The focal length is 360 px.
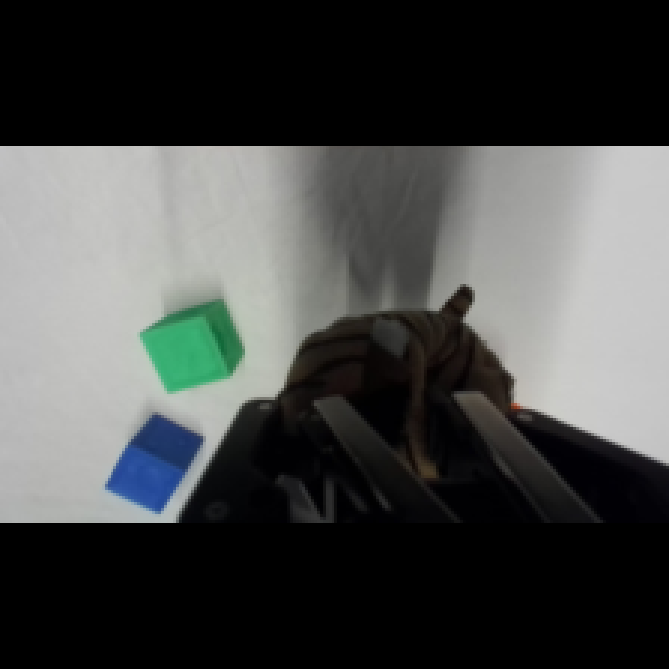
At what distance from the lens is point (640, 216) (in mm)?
302

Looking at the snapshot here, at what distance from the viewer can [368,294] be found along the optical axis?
1.055 ft

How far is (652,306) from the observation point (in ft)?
1.07

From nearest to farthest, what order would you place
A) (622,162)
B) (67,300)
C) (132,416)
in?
(622,162) < (67,300) < (132,416)

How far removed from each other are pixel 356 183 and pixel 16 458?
437mm

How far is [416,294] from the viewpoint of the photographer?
0.32m

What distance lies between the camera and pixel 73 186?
292 millimetres

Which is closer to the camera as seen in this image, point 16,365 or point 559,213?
point 559,213

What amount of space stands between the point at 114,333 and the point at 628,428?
511 millimetres

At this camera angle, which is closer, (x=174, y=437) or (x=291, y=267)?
(x=291, y=267)

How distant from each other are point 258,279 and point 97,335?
0.16 meters

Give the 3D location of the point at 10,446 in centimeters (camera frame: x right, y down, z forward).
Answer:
(-33.3, 11.0, 37.0)

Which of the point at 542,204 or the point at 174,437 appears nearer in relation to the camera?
the point at 542,204

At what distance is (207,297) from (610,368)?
15.13 inches

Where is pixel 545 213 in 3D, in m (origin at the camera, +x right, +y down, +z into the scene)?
(0.174, -0.105, 0.301)

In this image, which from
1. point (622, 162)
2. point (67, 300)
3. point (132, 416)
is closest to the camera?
point (622, 162)

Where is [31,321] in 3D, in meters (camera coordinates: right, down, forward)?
(-0.276, -0.016, 0.328)

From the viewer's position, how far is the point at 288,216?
0.30 metres

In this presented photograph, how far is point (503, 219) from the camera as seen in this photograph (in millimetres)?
302

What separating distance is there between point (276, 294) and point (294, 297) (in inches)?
0.63

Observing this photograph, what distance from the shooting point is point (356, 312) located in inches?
12.87

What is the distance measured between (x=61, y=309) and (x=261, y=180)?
0.704ft

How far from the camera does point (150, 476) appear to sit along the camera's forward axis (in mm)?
326
